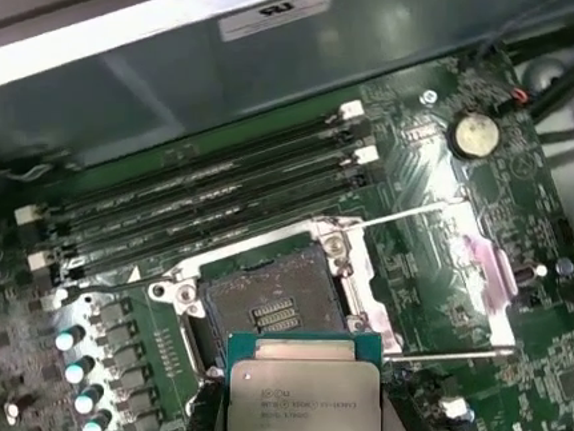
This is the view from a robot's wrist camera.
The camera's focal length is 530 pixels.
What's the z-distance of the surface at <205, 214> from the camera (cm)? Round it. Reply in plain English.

The camera is separated from the surface at <205, 214> by 24cm.

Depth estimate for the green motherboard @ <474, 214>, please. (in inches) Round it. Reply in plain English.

From the viewpoint of this photo, the green motherboard @ <474, 214> is 10in away.

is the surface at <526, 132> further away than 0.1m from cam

yep

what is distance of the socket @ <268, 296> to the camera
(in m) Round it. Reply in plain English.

Seen from the camera, the socket @ <268, 296> lies at a depth of 0.24m.

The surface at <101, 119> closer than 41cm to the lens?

yep

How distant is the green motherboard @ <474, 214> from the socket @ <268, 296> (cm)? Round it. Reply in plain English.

A string stretched from the socket @ <268, 296> to the green motherboard @ <474, 214> would measure 10cm.

